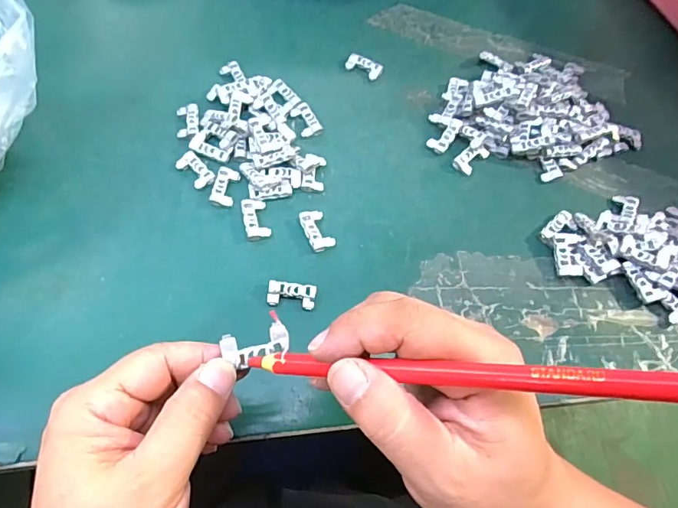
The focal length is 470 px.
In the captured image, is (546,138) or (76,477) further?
(546,138)

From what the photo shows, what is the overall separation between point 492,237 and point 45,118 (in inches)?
13.63

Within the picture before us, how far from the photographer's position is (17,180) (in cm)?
32.5

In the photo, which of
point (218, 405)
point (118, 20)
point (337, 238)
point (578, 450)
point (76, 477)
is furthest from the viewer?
point (578, 450)

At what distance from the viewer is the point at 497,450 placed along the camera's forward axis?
169 mm

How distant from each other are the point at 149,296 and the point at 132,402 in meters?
0.118

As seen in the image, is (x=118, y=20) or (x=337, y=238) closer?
(x=337, y=238)

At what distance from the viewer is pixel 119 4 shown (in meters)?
0.425

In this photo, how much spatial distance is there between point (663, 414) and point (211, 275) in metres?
1.094

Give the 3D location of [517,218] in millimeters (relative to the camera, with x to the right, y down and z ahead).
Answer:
(129, -26, 352)

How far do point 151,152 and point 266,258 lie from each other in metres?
0.124

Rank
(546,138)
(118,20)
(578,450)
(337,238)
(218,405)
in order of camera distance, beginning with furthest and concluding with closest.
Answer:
(578,450) → (118,20) → (546,138) → (337,238) → (218,405)

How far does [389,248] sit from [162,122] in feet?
0.653

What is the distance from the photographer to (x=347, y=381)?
0.561 feet

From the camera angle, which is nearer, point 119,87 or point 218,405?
point 218,405

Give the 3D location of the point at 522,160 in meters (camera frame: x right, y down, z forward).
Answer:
(0.143, -0.073, 0.378)

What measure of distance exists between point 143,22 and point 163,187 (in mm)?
187

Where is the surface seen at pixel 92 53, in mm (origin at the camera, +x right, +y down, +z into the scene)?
(-211, -171, 393)

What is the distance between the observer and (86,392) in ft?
0.598

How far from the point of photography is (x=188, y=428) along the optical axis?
0.180 m

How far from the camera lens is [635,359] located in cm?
31.1

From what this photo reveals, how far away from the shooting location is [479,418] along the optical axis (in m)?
0.172

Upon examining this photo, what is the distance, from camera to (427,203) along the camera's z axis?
350 millimetres
